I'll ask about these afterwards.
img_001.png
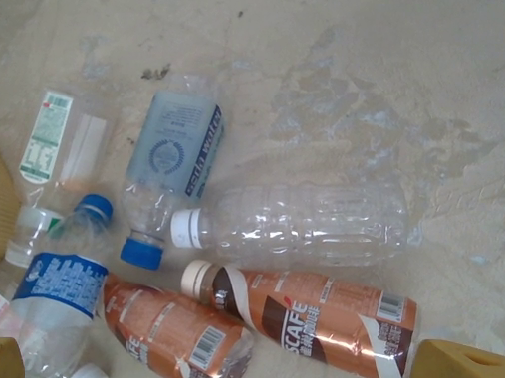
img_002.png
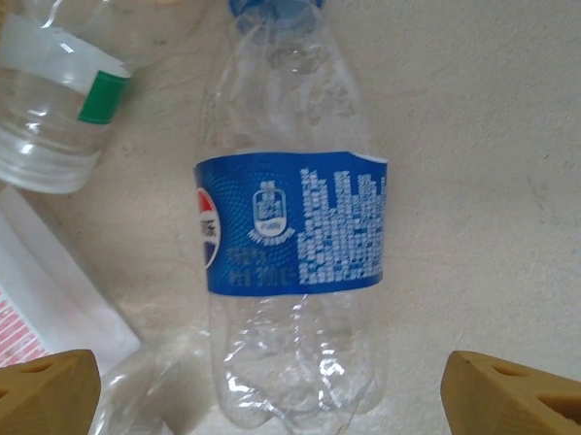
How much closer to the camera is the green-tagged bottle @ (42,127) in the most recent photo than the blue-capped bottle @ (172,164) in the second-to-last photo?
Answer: 171 mm
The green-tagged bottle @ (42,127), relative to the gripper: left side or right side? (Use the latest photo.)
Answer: left
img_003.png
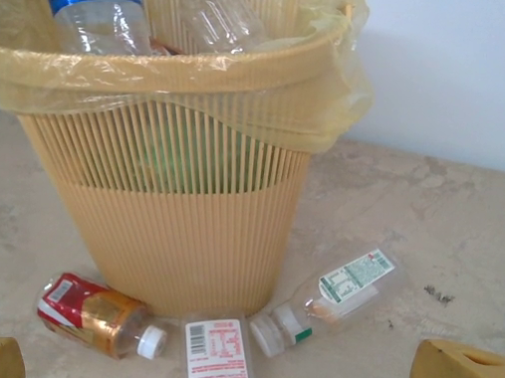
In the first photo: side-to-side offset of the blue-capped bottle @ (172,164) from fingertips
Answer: 35 mm to the left
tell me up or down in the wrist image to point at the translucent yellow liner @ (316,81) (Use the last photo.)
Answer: up
